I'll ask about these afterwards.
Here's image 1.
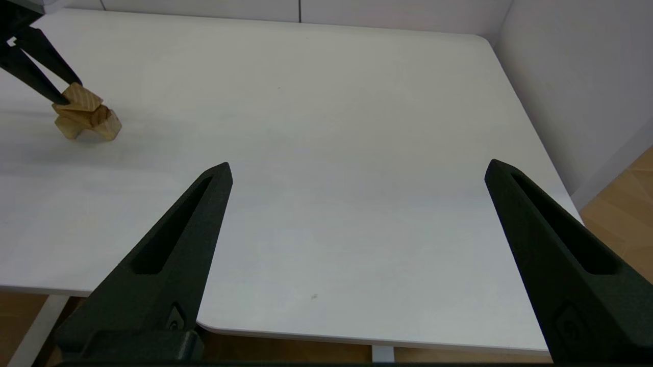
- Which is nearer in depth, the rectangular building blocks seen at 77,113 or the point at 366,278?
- the point at 366,278
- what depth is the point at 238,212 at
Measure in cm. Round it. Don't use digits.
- thirty-six centimetres
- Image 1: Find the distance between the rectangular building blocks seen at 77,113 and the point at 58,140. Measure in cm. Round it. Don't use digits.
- seven centimetres
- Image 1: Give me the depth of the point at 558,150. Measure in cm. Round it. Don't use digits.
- forty-six centimetres
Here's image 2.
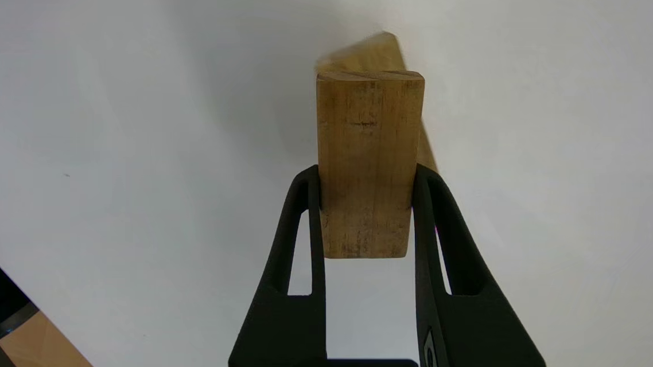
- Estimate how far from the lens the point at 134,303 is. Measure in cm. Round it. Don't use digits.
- twenty-two centimetres
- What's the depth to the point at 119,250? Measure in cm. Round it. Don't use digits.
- twenty-one centimetres
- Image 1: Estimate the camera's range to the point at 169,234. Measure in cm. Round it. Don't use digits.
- nine centimetres
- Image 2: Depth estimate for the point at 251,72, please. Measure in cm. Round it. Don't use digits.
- eighteen centimetres
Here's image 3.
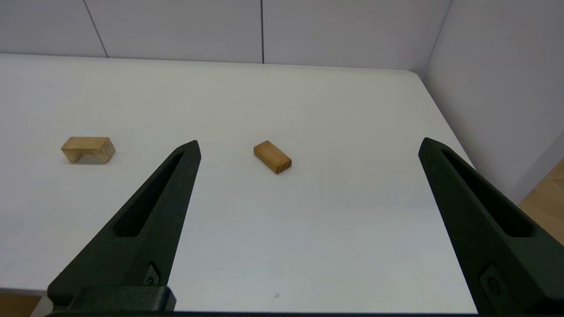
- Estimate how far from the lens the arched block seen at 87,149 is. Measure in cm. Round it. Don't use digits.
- forty-one centimetres
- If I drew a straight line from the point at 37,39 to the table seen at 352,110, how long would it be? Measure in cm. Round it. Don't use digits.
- eighty centimetres
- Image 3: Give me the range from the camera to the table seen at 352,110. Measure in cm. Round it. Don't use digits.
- fifty-seven centimetres
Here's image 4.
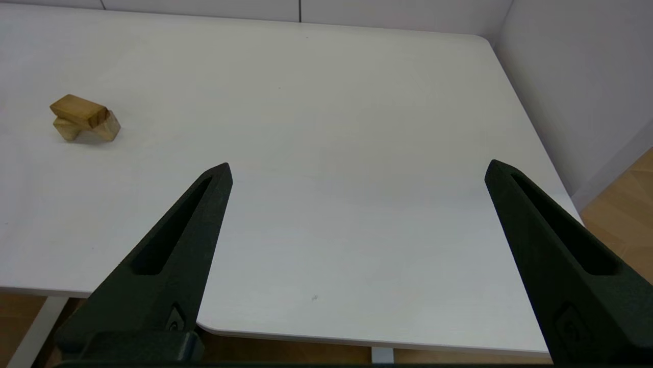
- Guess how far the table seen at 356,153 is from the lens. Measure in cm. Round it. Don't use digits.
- forty-three centimetres
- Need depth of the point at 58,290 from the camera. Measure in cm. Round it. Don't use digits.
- thirty centimetres
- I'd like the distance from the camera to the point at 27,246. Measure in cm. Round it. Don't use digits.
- thirty-two centimetres
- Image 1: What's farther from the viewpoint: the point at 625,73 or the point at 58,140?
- the point at 58,140
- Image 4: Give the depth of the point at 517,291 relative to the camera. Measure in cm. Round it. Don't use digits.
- thirty-one centimetres
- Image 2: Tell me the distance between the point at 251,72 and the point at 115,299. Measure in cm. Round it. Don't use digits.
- sixteen centimetres
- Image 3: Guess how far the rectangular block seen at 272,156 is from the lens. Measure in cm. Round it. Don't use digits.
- forty-two centimetres
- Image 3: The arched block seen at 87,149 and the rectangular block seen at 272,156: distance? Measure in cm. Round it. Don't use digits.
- twenty-seven centimetres
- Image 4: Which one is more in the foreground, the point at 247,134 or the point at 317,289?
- the point at 317,289
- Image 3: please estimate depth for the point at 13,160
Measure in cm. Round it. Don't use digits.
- forty-four centimetres
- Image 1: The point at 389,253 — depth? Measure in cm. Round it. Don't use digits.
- thirty-three centimetres
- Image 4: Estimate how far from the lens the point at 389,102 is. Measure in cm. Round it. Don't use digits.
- fifty-two centimetres
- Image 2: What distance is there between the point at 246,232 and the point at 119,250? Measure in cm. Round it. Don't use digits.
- seven centimetres
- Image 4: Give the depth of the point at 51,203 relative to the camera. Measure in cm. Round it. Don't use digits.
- thirty-six centimetres
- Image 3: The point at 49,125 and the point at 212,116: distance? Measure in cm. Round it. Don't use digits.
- twenty-nine centimetres
